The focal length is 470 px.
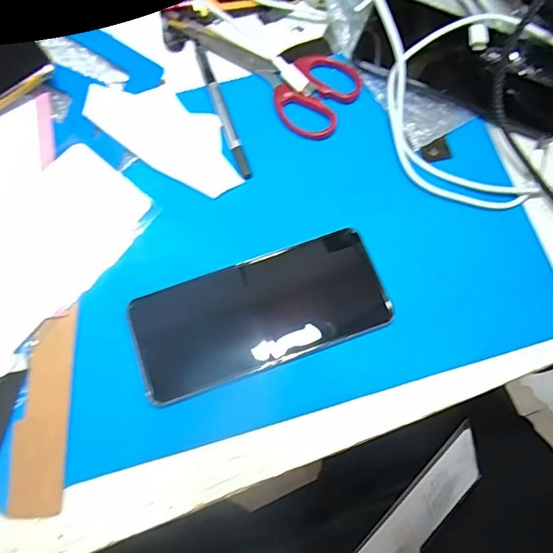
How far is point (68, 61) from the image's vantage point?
13.27 inches

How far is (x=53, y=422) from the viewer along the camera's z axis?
0.953 feet

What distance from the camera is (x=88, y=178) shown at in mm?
324

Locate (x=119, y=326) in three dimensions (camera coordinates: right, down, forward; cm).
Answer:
(-10.3, 3.3, 31.1)

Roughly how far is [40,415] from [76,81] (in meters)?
0.23

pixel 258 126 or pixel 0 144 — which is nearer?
pixel 0 144

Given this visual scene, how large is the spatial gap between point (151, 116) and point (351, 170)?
0.496ft

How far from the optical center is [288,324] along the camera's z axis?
0.32 meters

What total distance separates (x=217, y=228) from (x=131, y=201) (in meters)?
0.06

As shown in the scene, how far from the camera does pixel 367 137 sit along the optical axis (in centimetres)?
34.4

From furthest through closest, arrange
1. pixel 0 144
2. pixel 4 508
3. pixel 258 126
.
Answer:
1. pixel 258 126
2. pixel 0 144
3. pixel 4 508

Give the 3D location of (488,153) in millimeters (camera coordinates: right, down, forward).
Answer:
(157, -91, 353)

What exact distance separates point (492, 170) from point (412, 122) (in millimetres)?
68

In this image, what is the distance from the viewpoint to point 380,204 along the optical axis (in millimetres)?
337

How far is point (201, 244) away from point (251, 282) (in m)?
0.04

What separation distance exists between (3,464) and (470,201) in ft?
1.13

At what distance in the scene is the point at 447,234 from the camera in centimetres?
33.5

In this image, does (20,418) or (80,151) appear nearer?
(20,418)

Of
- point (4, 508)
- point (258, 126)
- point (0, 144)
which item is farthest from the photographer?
point (258, 126)

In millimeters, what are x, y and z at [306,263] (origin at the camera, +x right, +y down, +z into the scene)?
(20, -9, 324)

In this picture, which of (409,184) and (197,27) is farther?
(197,27)

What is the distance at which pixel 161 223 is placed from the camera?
329 millimetres

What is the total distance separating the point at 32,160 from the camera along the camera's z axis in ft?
1.03
